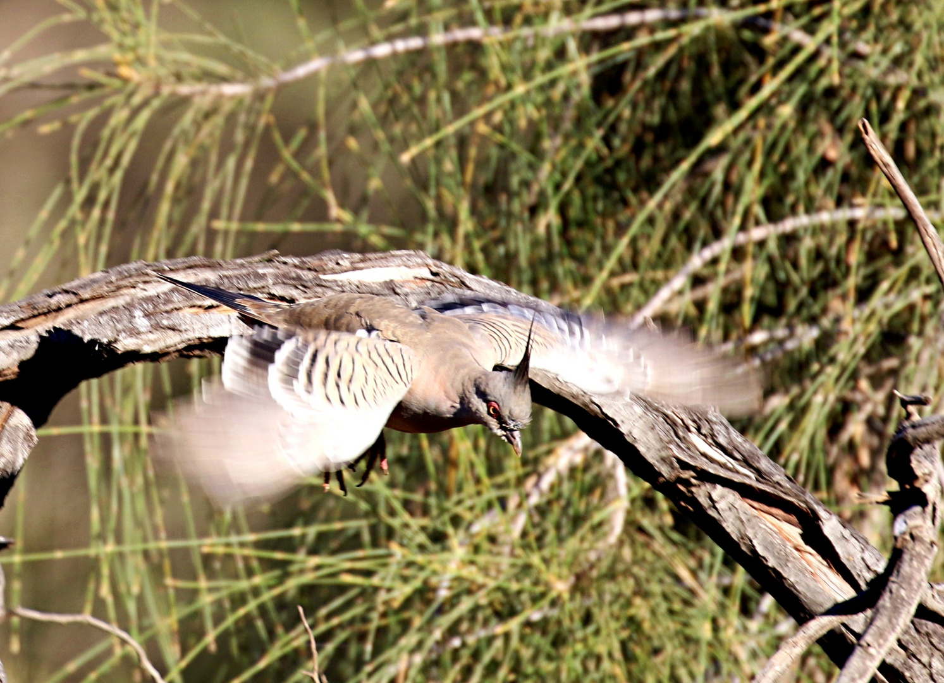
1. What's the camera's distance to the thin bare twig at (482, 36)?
about 1328mm
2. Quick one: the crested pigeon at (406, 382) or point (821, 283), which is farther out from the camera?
point (821, 283)
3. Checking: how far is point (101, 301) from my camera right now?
about 943mm
